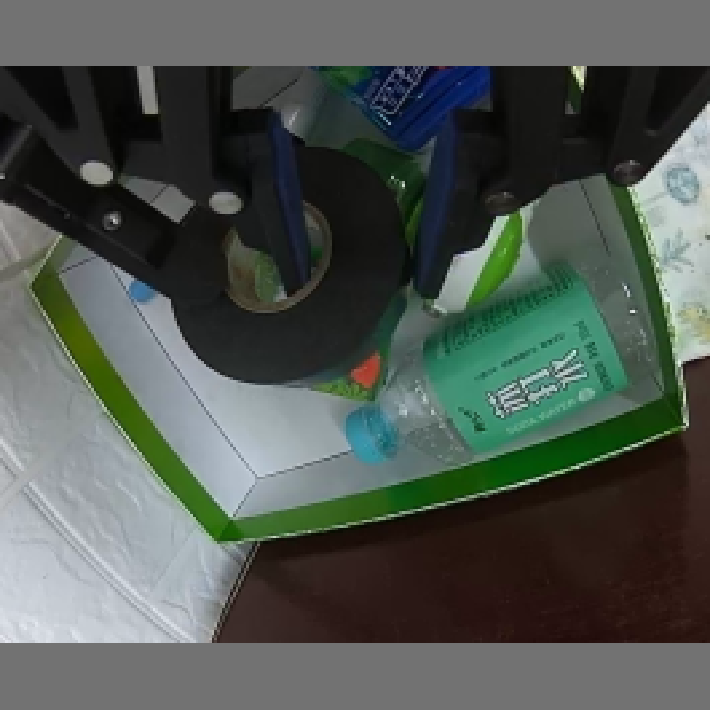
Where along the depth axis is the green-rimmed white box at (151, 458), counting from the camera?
232 mm, roughly.
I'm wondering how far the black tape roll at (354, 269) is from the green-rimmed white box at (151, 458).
Around 193 mm.
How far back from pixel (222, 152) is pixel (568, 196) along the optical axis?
Pixel (568, 196) sits 100 mm further back.
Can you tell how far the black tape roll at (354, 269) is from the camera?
It's 107 mm away.
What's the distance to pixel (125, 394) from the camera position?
The depth is 233 mm.
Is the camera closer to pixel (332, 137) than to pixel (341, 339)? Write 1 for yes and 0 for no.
0
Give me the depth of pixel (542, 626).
That's 111 mm.
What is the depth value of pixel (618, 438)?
149 mm or so.
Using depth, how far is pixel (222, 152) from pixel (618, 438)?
My estimate is 168 mm.
